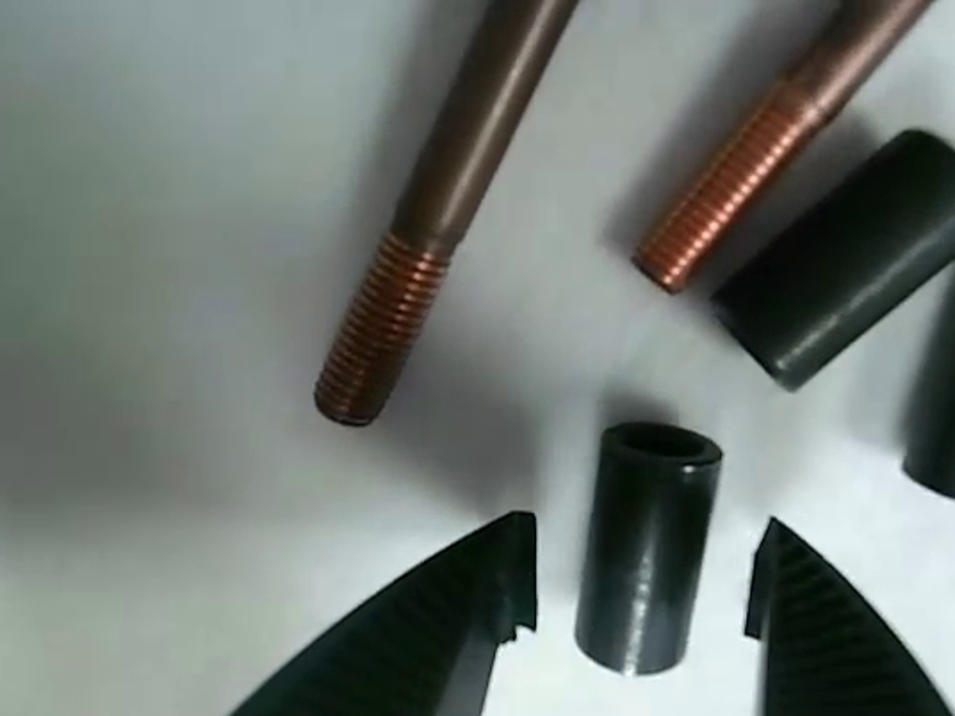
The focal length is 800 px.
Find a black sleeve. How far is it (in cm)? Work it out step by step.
Location: (649, 569)
Endpoints: (627, 675), (665, 424)
Size in the image = √((665 − 627)² + (675 − 424)²) = 254 px
True size ≈ 3.8 cm
Distance = focal length × true size ÷ size in the image = 800 × 3.8 ÷ 254 = 12.0 cm
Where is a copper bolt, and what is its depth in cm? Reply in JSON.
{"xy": [779, 143], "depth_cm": 10.4}
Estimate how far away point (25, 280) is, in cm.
10.5
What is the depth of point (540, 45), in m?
0.095
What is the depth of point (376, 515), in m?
0.123
